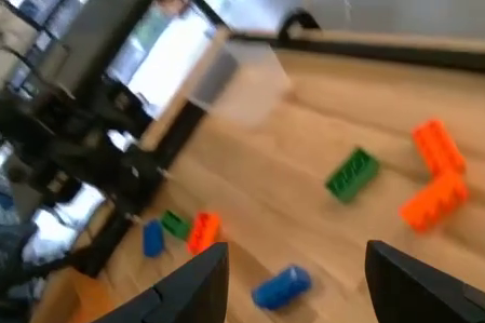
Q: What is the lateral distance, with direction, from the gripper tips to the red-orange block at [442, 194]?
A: right by 15.2 cm
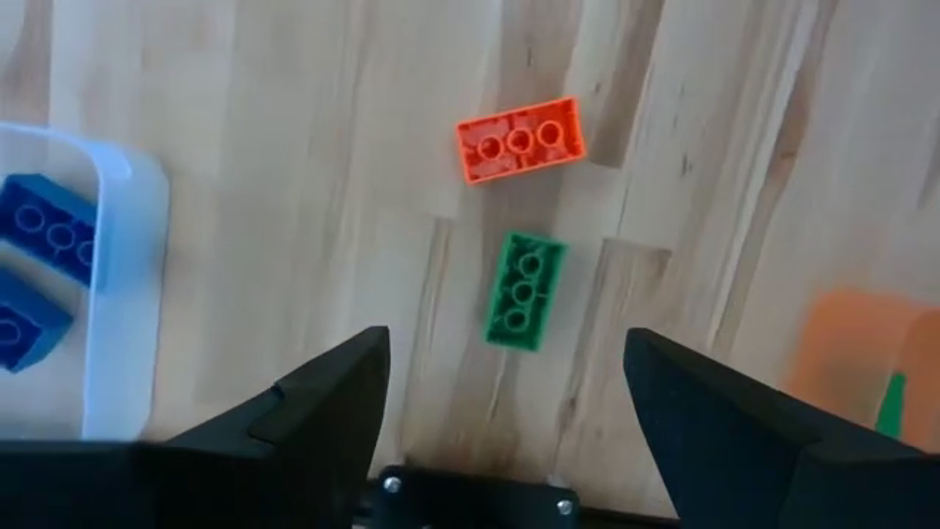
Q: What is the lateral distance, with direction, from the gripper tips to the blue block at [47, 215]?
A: left by 22.5 cm
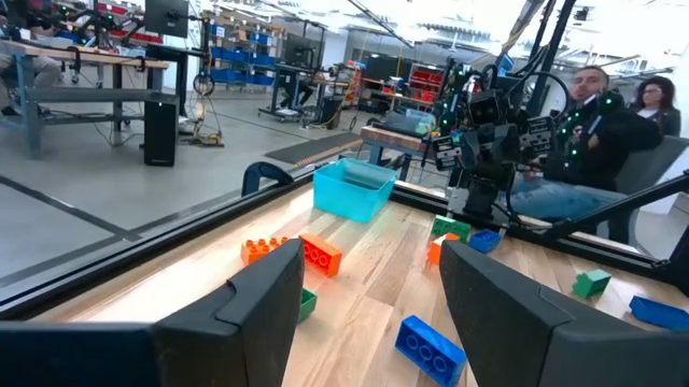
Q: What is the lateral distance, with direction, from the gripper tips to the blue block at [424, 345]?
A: right by 6.2 cm
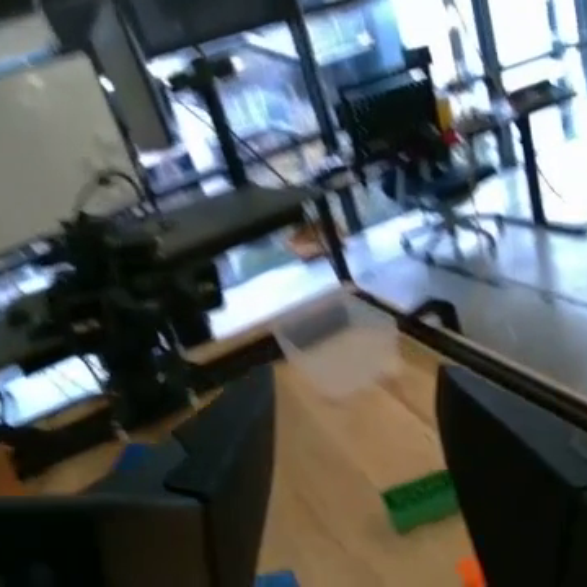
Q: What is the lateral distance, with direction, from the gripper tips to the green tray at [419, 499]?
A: right by 8.1 cm
